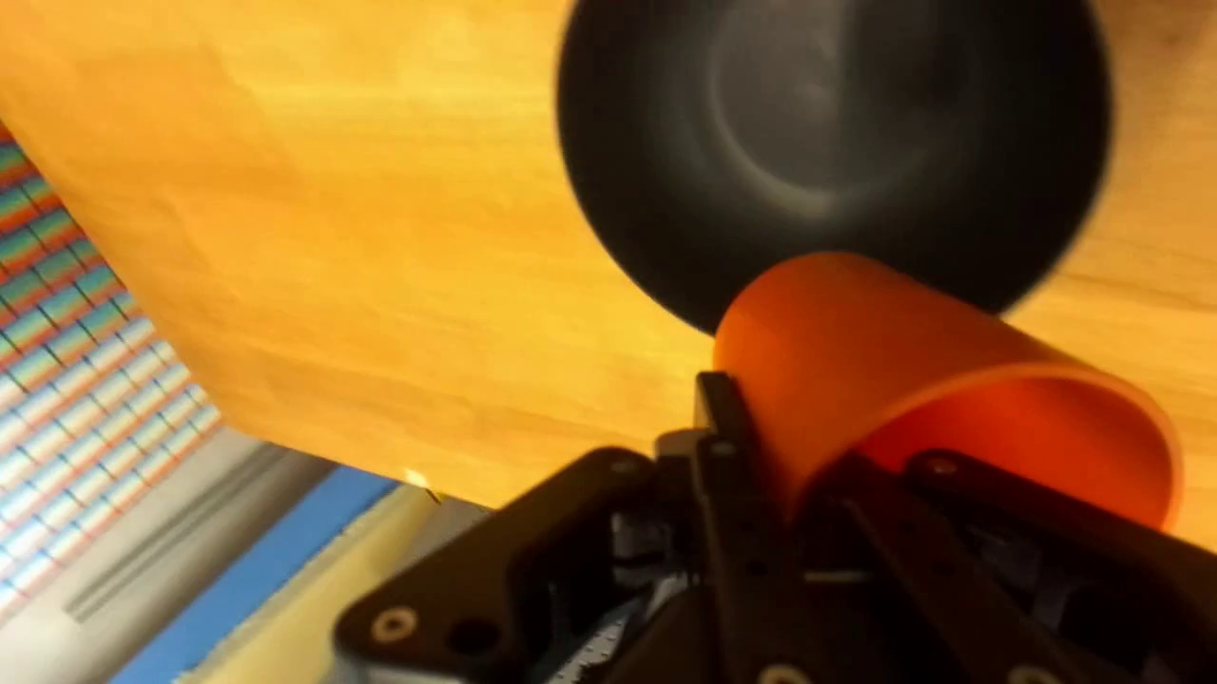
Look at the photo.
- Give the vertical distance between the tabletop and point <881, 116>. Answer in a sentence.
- Relative to the tabletop, the height of point <881, 116> is 0.0 inches.
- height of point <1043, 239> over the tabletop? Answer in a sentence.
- Point <1043, 239> is 2.1 inches above the tabletop.
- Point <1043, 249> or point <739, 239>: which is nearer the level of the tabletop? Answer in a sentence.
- Of point <1043, 249> and point <739, 239>, point <739, 239> is lower.
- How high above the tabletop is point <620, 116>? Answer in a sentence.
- Point <620, 116> is 1.3 inches above the tabletop.
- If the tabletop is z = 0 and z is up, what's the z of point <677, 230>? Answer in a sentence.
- Relative to the tabletop, the height of point <677, 230> is 1.2 inches.
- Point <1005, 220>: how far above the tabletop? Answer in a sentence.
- Measured up from the tabletop, point <1005, 220> is at 1.4 inches.
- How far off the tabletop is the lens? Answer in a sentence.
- The lens's height over the tabletop is 10.8 inches.
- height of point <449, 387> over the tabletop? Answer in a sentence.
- Relative to the tabletop, the height of point <449, 387> is 0.0 inches.
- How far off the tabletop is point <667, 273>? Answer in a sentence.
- Measured up from the tabletop, point <667, 273> is at 2.0 inches.
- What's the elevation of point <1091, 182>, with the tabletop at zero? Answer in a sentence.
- Relative to the tabletop, the height of point <1091, 182> is 2.5 inches.
